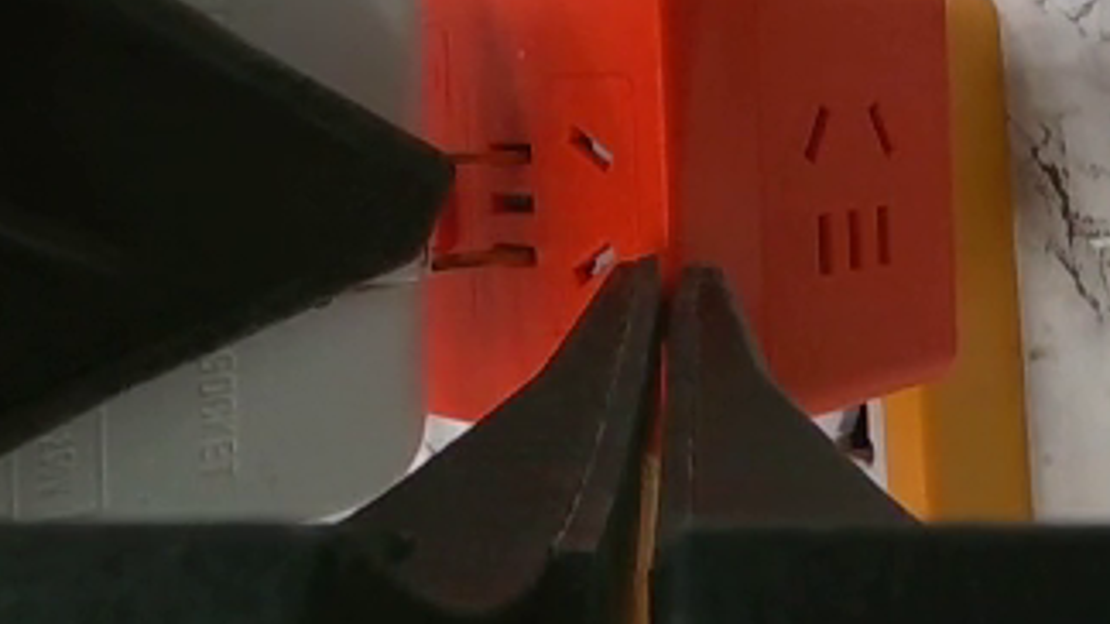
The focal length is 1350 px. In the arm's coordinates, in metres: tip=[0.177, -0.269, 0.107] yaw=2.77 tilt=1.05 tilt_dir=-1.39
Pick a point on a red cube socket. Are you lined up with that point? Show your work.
Red cube socket: at (741, 118)
Where the gripper would land if lowered straight down: (837, 266)
Offset right in the image ~ -0.002 m
Offset up in the image ~ 0.019 m
Image right, in the arm's axes = (cos(yaw), sin(yaw)) = (cos(2.77), sin(2.77)) = (-0.932, 0.363)
Image up, in the arm's axes = (-sin(yaw), cos(yaw)) = (-0.363, -0.932)
Move = offset right * image right + offset up * image up = -0.002 * (-0.932, 0.363) + 0.019 * (-0.363, -0.932) = (-0.005, -0.018) m
Goal = tip + move = (0.177, -0.269) + (-0.005, -0.018) = (0.172, -0.287) m
Distance to move = sqrt((-0.005)**2 + (-0.018)**2) = 0.019 m
Lined up (within 0.02 m)? 0.019 < 0.02, so yes
